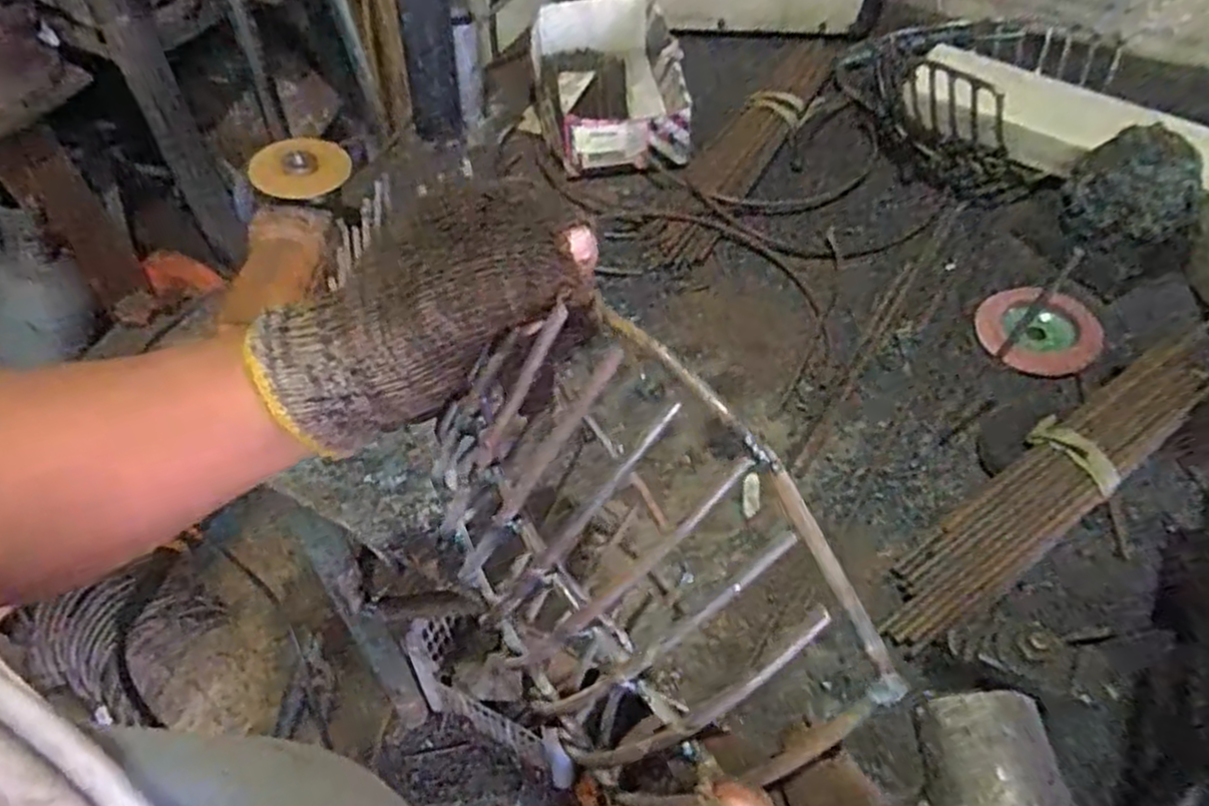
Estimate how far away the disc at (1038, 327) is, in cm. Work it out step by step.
Edges: (972, 322), (1104, 341)
True size ≈ 11.1 cm
Size in pixels = √((1104 - 972)² + (341 - 322)²) = 133 px
Focal length ≈ 770 px
Depth = focal length × true size / size in pixels = 770 × 11.1 / 133 = 64.3 cm
